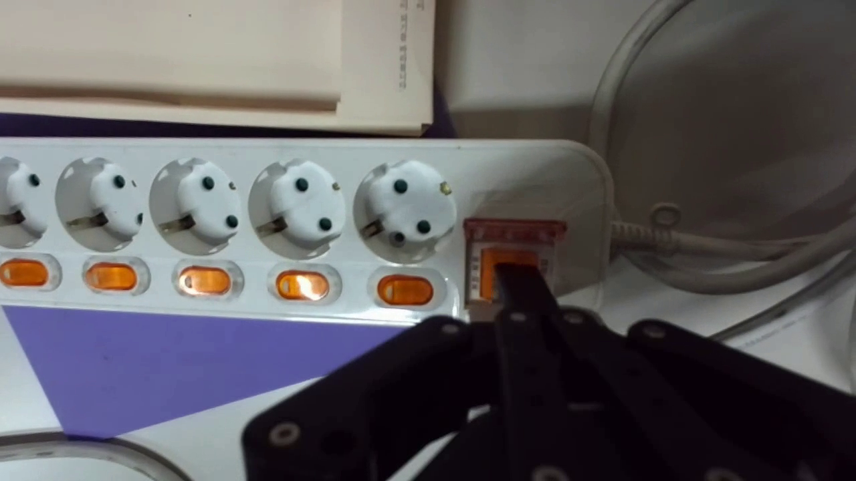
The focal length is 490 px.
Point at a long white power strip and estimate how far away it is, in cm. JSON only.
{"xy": [203, 212], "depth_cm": 21.3}
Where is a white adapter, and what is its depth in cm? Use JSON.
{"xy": [411, 211], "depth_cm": 20.0}
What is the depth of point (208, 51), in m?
0.218
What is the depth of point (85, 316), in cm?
25.8
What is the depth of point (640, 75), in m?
0.202
